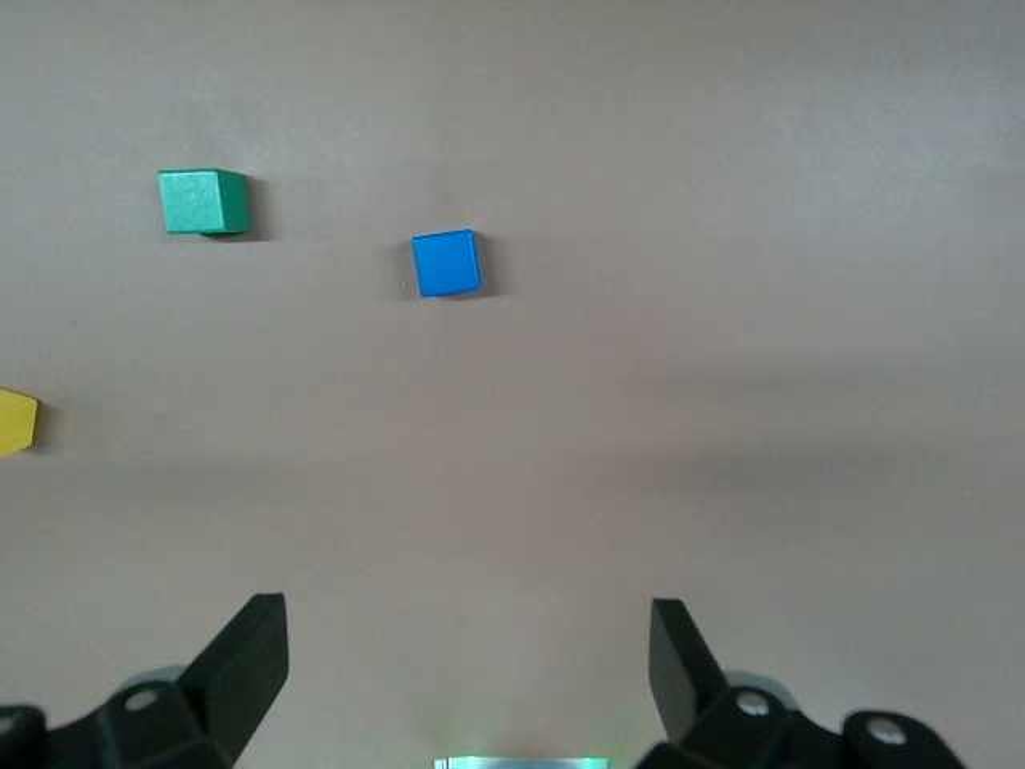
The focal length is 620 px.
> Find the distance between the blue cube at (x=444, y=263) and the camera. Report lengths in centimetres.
About 50 centimetres
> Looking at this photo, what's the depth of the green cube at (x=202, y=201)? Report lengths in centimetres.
About 49 centimetres
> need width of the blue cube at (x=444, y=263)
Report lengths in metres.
About 0.05 metres
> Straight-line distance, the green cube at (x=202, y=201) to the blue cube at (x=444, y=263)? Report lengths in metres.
About 0.20 metres
